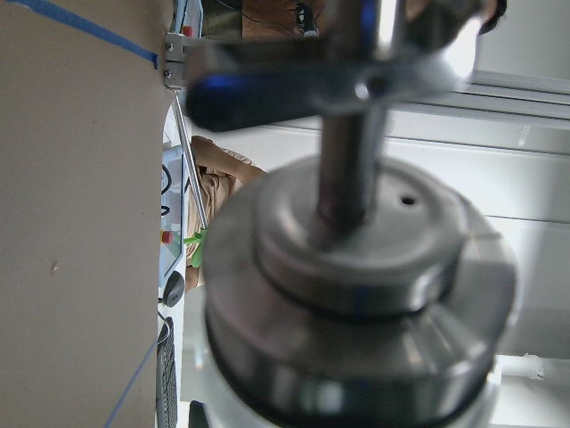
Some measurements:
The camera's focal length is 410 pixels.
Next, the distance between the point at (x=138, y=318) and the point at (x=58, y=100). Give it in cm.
About 32.0 cm, straight-line.

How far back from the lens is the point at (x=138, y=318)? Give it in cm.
Close to 52.6 cm.

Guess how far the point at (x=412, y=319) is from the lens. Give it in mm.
115 mm from the camera.

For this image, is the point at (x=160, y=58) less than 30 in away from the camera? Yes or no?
yes

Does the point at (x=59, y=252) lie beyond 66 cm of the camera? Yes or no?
no

